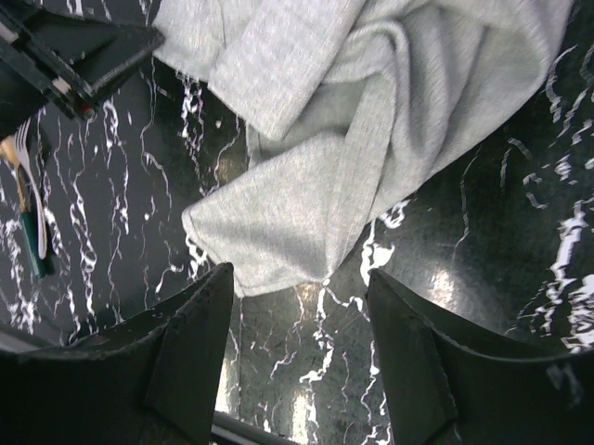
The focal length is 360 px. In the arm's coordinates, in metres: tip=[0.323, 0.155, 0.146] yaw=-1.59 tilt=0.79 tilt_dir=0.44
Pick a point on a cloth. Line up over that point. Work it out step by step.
Cloth: pixel (354, 129)
Going straight down, the gripper lands at: (369, 225)
Gap right in the image ~ -0.005 m
Gap up in the image ~ 0.065 m
Image right, in the arm's axes = (cos(yaw), sin(yaw)) = (cos(-1.59), sin(-1.59)) = (-0.019, -1.000)
Image up, in the arm's axes = (-sin(yaw), cos(yaw)) = (1.000, -0.019)
Move = gap right * image right + gap up * image up = -0.005 * (-0.019, -1.000) + 0.065 * (1.000, -0.019) = (0.065, 0.004) m
New position = tip + move = (0.323, 0.155) + (0.065, 0.004) = (0.388, 0.159) m
Distance to move = sqrt(0.065**2 + 0.004**2) = 0.065 m
Lined up to begin with (within 0.02 m)? 0.065 >= 0.02, so no
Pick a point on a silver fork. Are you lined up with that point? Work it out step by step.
Silver fork: pixel (35, 190)
Going straight down, the gripper lands at: (369, 225)
Gap right in the image ~ -0.399 m
Gap up in the image ~ 0.016 m
Image right, in the arm's axes = (cos(yaw), sin(yaw)) = (cos(-1.59), sin(-1.59)) = (-0.019, -1.000)
Image up, in the arm's axes = (-sin(yaw), cos(yaw)) = (1.000, -0.019)
Move = gap right * image right + gap up * image up = -0.399 * (-0.019, -1.000) + 0.016 * (1.000, -0.019) = (0.024, 0.399) m
New position = tip + move = (0.323, 0.155) + (0.024, 0.399) = (0.347, 0.554) m
Distance to move = sqrt(0.024**2 + 0.399**2) = 0.400 m
Lined up (within 0.02 m)? 0.400 >= 0.02, so no
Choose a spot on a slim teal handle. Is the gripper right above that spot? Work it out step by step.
Slim teal handle: pixel (28, 222)
Going straight down, the gripper lands at: (369, 225)
Gap right in the image ~ -0.414 m
Gap up in the image ~ -0.023 m
Image right, in the arm's axes = (cos(yaw), sin(yaw)) = (cos(-1.59), sin(-1.59)) = (-0.019, -1.000)
Image up, in the arm's axes = (-sin(yaw), cos(yaw)) = (1.000, -0.019)
Move = gap right * image right + gap up * image up = -0.414 * (-0.019, -1.000) + (-0.023) * (1.000, -0.019) = (-0.015, 0.414) m
New position = tip + move = (0.323, 0.155) + (-0.015, 0.414) = (0.308, 0.569) m
Distance to move = sqrt((-0.015)**2 + 0.414**2) = 0.414 m
Lined up (within 0.02 m)? 0.414 >= 0.02, so no
